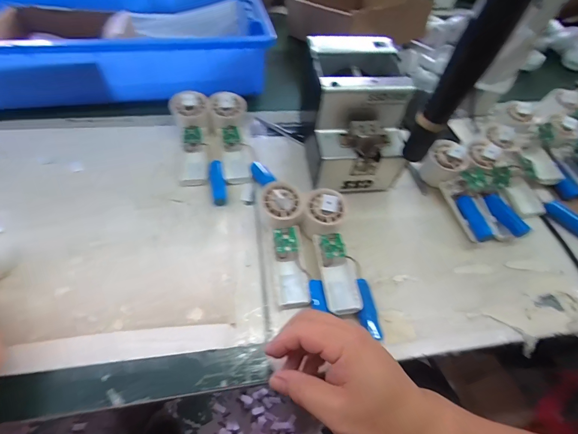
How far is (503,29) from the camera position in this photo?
0.850 feet

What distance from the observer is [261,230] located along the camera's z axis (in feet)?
1.399

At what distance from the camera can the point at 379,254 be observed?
1.384 ft

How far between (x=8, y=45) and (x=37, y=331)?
0.411 meters

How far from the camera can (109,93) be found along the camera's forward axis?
0.513m

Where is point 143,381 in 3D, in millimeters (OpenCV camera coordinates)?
(-154, 173, 319)

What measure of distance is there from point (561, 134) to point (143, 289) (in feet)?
2.215

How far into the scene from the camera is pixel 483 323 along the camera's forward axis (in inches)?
14.53

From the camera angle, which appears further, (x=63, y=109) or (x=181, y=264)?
(x=63, y=109)

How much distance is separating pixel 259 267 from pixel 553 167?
50.6 centimetres

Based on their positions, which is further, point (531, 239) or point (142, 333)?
point (531, 239)

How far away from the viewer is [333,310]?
1.132ft

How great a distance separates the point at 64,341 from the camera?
0.325 m

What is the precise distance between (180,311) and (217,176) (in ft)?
0.649

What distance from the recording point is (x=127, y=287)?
37.2 centimetres

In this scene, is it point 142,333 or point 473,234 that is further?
point 473,234

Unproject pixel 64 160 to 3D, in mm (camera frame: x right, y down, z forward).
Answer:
(-352, -88, 474)

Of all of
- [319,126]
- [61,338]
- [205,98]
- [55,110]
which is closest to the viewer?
[61,338]

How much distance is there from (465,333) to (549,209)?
252 mm

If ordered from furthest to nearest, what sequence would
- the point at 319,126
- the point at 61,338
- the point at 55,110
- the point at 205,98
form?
the point at 55,110 → the point at 205,98 → the point at 319,126 → the point at 61,338

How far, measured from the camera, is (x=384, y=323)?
36.7cm

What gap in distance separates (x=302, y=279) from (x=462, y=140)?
40.4 centimetres

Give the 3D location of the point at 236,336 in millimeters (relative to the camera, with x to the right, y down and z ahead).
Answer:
(-61, 137, 348)
